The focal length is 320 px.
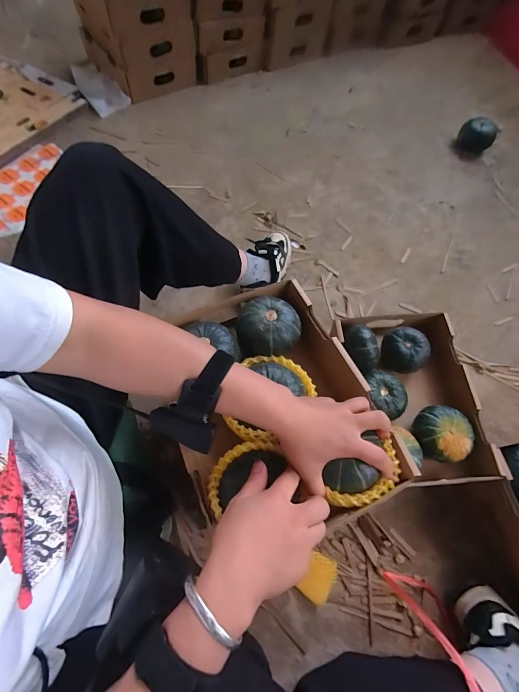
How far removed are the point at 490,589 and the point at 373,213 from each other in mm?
869

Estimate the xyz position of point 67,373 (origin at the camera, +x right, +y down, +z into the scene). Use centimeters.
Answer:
(-17.3, 2.5, 28.8)

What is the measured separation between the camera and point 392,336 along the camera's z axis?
0.603 meters

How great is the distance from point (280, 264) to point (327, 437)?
1.620ft

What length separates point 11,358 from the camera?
9.19 inches

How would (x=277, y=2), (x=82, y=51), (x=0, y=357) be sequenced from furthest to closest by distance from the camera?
(x=82, y=51)
(x=277, y=2)
(x=0, y=357)

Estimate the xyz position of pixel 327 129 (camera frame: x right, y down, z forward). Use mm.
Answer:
(234, -740, 1091)

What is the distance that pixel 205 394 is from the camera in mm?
299

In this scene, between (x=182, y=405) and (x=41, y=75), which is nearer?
(x=182, y=405)

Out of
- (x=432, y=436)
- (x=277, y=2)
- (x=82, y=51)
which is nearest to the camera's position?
(x=432, y=436)

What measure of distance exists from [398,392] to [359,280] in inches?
14.24

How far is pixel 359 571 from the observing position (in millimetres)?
553

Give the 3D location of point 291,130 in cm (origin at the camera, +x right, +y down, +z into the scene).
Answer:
(10.7, -72.1, 106.9)

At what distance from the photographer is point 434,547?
22.71 inches

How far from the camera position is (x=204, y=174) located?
39.94 inches

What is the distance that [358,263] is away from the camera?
0.839 m

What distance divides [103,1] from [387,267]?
1072 mm

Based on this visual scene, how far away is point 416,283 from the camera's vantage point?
0.831m

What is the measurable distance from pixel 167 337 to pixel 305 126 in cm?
105.7

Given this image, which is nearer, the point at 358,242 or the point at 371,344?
the point at 371,344

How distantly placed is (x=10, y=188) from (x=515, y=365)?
1.341 metres

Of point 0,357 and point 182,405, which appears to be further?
point 182,405

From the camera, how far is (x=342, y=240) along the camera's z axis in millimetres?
861
